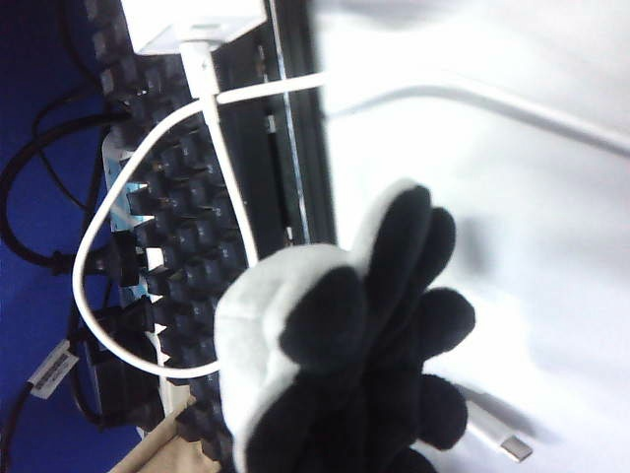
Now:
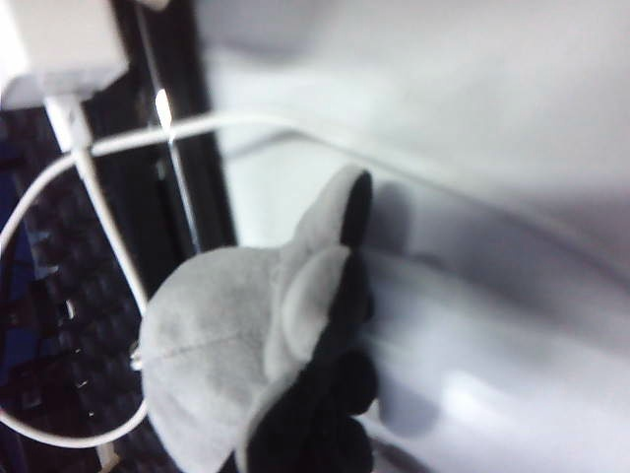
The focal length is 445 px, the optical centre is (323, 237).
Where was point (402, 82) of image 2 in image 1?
[544, 37]
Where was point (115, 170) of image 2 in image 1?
[234, 120]
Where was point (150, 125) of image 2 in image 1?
[266, 79]
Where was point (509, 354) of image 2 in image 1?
out of view
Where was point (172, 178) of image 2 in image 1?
[284, 130]
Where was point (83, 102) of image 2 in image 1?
[211, 52]
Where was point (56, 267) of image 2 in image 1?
[150, 216]
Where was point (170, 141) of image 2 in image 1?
[286, 94]
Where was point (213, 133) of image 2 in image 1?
[318, 92]
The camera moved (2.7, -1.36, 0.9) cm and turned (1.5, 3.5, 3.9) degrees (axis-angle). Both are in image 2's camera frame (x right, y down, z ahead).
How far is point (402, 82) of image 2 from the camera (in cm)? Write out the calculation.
Same point in image 1: (544, 37)
Lens distortion: small
Corrected for the turn = (544, 37) rotated by (-1.5, -3.5, -3.9) degrees = (496, 43)
Disparity in x = 496 − 402 = 94 px
Pixels from centre = 496 − 323 = 173 px
Depth = (focal length × move right − pixels from centre × move ahead) / disparity = (445 × 2.7 − 173 × 0.9) / 94 = (1201.5 − 155.7) / 94 = 1045.8 / 94 = 11.1 cm
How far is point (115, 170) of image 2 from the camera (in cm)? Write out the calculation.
Same point in image 1: (234, 120)
Lens distortion: small
Corrected for the turn = (234, 120) rotated by (-1.5, -3.5, -3.9) degrees = (199, 138)
Disparity in x = 199 − 115 = 84 px
Pixels from centre = 199 − 323 = -124 px
Depth = (focal length × move right − pixels from centre × move ahead) / disparity = (445 × 2.7 − (-124) × 0.9) / 84 = (1201.5 − (-111.6)) / 84 = 1313.1 / 84 = 15.6 cm
